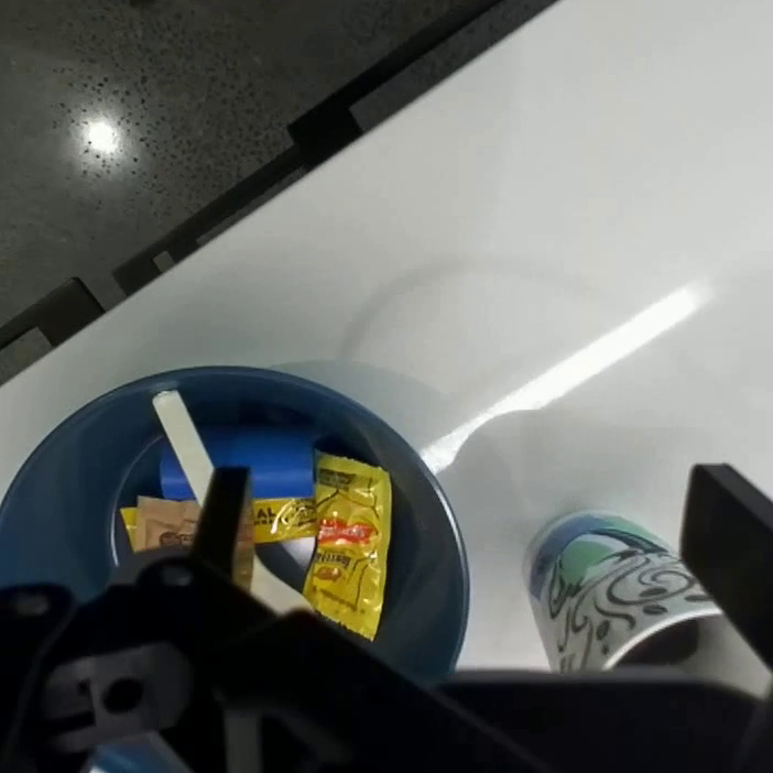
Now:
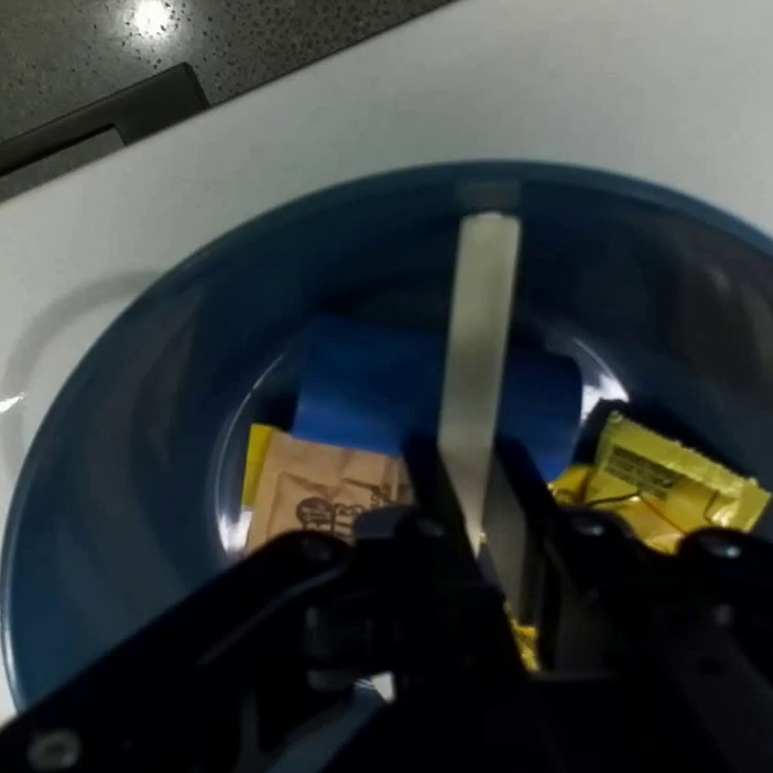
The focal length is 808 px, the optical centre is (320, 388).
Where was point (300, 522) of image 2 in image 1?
[162, 546]
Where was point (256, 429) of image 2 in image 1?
[127, 508]
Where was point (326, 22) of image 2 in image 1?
[231, 143]
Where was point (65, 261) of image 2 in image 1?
[7, 435]
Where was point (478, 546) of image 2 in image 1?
[244, 548]
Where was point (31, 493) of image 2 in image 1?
out of view
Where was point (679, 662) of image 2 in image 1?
on the gripper
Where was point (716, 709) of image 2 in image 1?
on the gripper
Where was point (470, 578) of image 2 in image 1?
on the gripper
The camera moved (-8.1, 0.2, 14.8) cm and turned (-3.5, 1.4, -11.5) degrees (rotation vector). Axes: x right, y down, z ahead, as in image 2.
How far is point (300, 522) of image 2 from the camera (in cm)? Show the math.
Match in image 1: (162, 546)
Lens distortion: small
Without the rotation = (162, 546) rotated by (3.5, -1.4, 11.5) degrees = (120, 460)
Shift in x = 120 - 300 = -180 px
Pixels from centre = 120 - 320 = -200 px
Depth = (focal length · move right - pixels from centre · move ahead) / shift = (808 · (-8.1) - (-200) · 14.8) / (-180) = (-6544.8 - (-2960)) / (-180) = -3584.8 / (-180) = 19.9 cm
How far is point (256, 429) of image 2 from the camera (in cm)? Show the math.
Match in image 1: (127, 508)
Lens distortion: small
Without the rotation = (127, 508) rotated by (3.5, -1.4, 11.5) degrees = (92, 416)
Shift in x = 92 - 256 = -164 px
Pixels from centre = 92 - 320 = -228 px
Depth = (focal length · move right - pixels from centre · move ahead) / shift = (808 · (-8.1) - (-228) · 14.8) / (-164) = (-6544.8 - (-3374.4)) / (-164) = -3170.4 / (-164) = 19.3 cm
